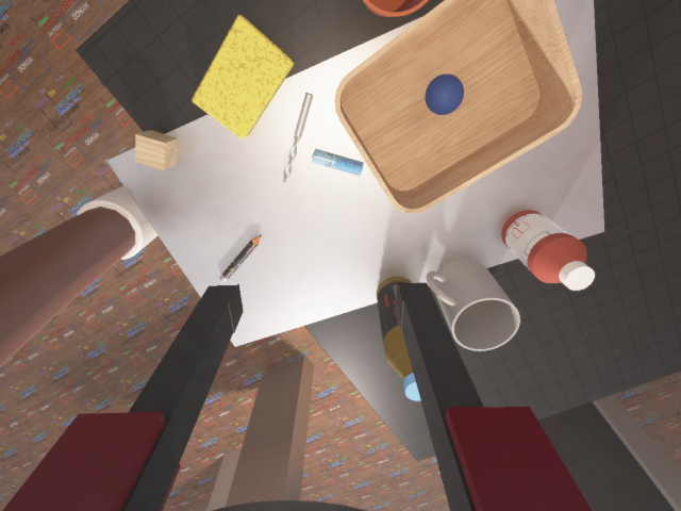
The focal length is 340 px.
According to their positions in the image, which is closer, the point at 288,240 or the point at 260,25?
the point at 260,25

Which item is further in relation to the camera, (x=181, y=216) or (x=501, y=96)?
(x=181, y=216)

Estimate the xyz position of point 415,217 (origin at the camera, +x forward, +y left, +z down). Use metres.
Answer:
(0.487, -0.106, -0.054)

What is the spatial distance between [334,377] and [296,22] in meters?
1.799

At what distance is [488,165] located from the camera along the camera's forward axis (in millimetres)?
385

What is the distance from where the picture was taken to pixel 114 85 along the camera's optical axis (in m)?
0.416

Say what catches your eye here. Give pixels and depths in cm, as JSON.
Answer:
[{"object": "ball", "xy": [444, 94], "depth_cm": 37.4}, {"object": "marker", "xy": [239, 259], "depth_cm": 50.7}, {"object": "battery", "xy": [337, 162], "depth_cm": 43.5}, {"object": "mug", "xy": [479, 317], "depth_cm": 51.5}, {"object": "bottle", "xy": [395, 335], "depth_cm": 41.9}, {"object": "bin", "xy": [494, 112], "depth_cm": 42.0}]

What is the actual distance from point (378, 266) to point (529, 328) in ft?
0.933

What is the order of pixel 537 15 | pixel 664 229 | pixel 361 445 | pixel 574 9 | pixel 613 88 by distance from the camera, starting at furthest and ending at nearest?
pixel 361 445, pixel 664 229, pixel 613 88, pixel 574 9, pixel 537 15

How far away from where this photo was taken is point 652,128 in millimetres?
431

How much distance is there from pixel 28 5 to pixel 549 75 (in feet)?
5.323

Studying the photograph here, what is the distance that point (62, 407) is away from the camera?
205.7 cm

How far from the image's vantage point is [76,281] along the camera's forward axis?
1.203 feet

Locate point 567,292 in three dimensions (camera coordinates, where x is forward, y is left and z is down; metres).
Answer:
(0.543, -0.359, 0.058)

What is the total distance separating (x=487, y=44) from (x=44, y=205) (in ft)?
5.913

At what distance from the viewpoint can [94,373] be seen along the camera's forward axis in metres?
1.925

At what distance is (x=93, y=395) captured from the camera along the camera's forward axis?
200.8 centimetres

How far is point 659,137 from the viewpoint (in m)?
0.436
